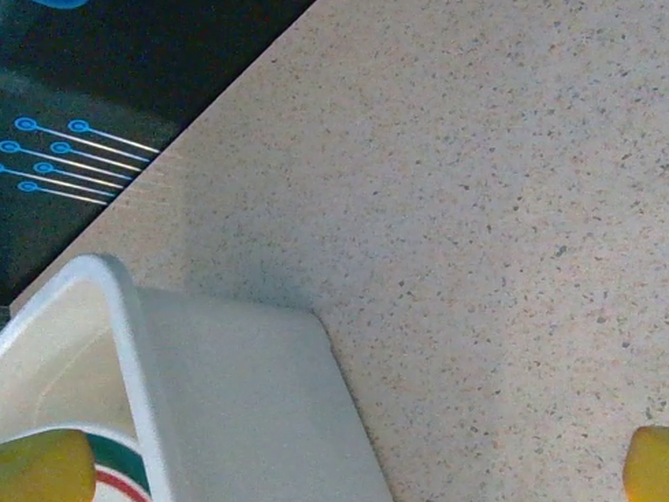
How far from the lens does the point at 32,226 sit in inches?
24.81

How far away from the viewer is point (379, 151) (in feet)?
1.30

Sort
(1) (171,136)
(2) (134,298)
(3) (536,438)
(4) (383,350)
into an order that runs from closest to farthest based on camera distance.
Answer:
1. (2) (134,298)
2. (3) (536,438)
3. (4) (383,350)
4. (1) (171,136)

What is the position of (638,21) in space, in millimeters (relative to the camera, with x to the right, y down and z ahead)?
(169, -128, 291)

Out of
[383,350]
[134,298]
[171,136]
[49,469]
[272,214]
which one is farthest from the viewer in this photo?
[171,136]

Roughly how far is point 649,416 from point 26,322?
13.82 inches

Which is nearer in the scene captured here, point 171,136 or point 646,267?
point 646,267

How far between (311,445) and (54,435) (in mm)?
249

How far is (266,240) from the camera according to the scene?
0.46 meters

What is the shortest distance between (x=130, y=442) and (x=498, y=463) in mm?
207

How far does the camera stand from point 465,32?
359 mm

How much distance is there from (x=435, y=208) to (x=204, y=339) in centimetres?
17.2

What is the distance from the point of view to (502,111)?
0.34m

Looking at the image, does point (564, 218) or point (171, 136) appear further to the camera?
point (171, 136)

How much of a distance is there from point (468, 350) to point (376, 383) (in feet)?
0.24

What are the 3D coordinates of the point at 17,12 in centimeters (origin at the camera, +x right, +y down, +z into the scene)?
(-23.0, -17.3, 39.3)

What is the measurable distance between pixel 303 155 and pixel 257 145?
0.184 feet

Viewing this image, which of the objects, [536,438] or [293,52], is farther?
[293,52]

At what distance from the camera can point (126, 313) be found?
10.09 inches

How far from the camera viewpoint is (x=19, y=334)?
12.93 inches

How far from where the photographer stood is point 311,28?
450 mm

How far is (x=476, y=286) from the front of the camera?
1.098 feet

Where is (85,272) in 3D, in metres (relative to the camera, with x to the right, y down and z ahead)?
(-0.128, 0.011, 0.278)
